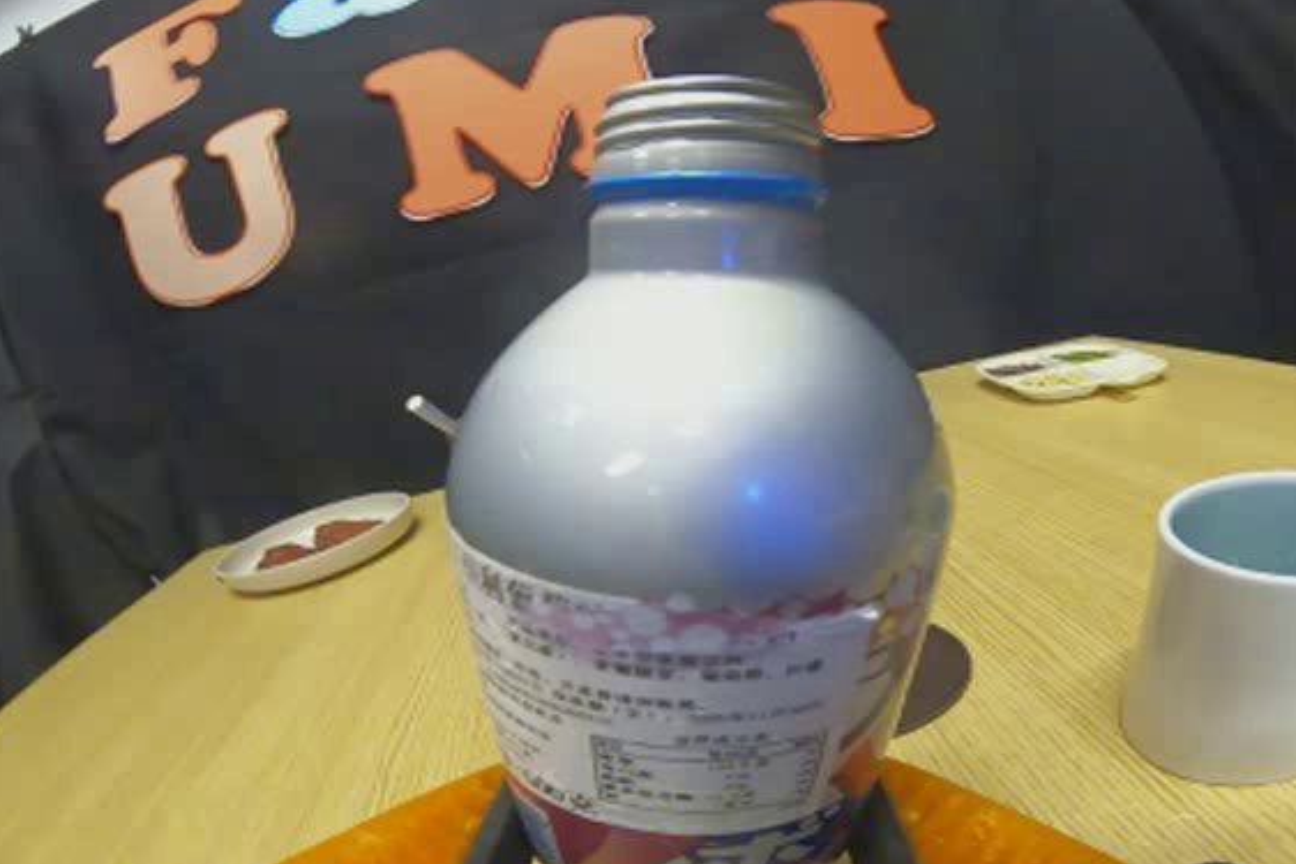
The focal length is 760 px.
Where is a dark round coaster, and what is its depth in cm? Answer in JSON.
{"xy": [939, 664], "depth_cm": 23.9}
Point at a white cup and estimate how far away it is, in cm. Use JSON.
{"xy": [1287, 542], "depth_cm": 16.0}
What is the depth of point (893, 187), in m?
0.661
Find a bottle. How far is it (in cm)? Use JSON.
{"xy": [704, 480], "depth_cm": 7.4}
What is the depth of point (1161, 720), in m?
0.155
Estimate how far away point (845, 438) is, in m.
0.077
